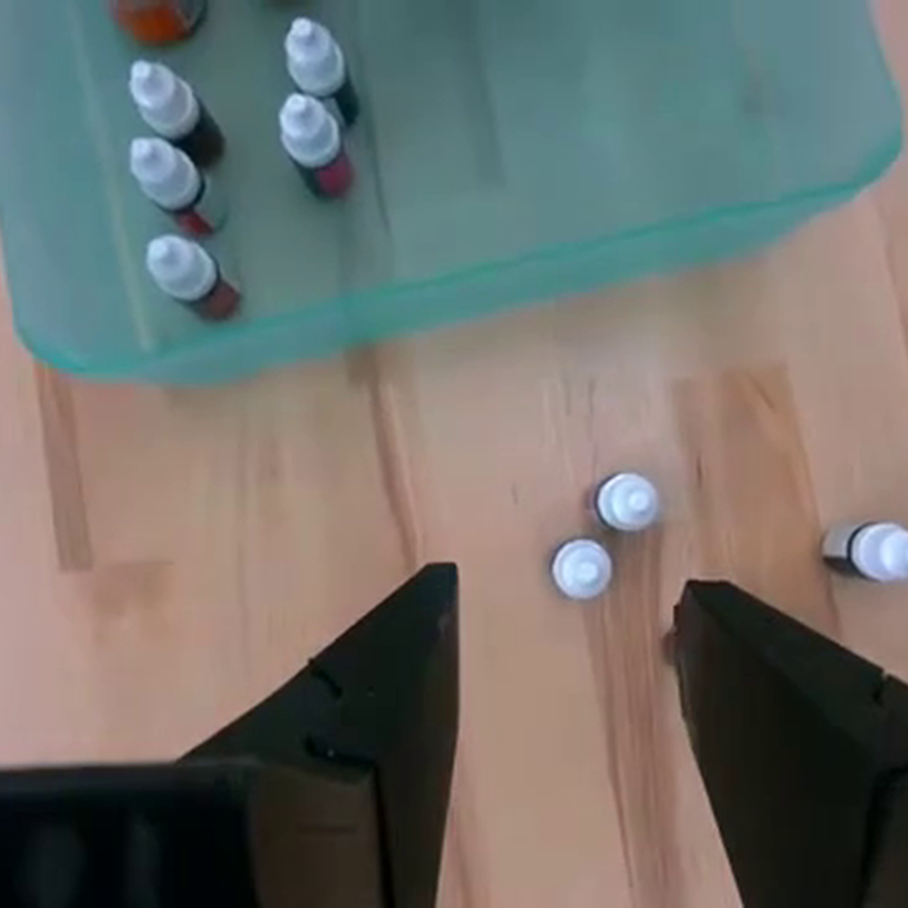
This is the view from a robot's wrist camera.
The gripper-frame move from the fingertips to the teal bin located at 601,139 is 2 cm to the right, 6 cm up and 22 cm forward.
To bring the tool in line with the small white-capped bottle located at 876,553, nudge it right.
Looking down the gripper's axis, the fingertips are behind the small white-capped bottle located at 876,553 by 13 cm.
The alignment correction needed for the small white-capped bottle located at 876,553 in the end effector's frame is 10 cm to the right and 5 cm down.
